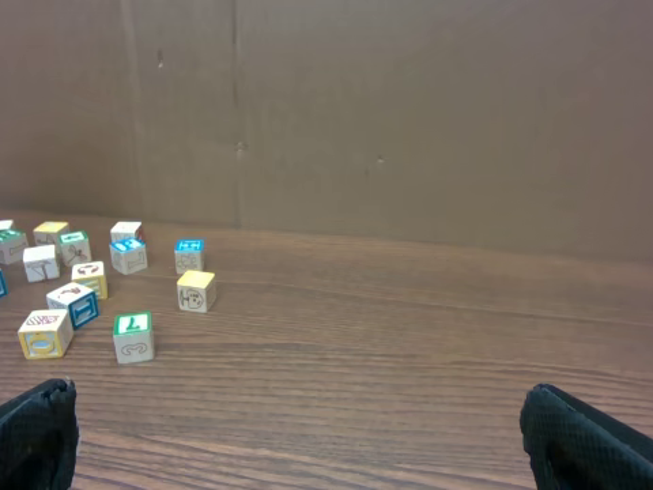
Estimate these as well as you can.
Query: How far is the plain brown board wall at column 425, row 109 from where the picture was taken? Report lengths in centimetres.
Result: Looks like 55.8cm.
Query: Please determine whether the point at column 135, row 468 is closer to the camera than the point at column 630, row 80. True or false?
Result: true
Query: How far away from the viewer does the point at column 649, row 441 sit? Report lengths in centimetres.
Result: I'd estimate 7.1cm.
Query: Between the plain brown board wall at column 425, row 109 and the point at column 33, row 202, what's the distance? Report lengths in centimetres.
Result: 59.5cm
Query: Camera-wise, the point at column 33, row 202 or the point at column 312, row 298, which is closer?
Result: The point at column 312, row 298, by the look of it.
